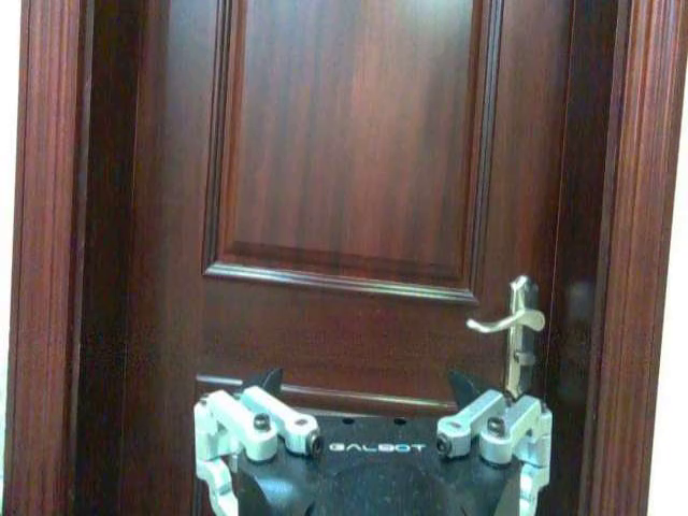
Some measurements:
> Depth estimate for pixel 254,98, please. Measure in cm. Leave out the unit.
55.3
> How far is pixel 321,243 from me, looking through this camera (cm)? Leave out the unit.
55.8
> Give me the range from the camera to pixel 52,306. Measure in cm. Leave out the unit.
44.5
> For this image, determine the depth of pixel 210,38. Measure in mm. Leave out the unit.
549
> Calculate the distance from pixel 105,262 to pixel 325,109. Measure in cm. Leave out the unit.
36.4
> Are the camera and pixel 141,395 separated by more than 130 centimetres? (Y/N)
N
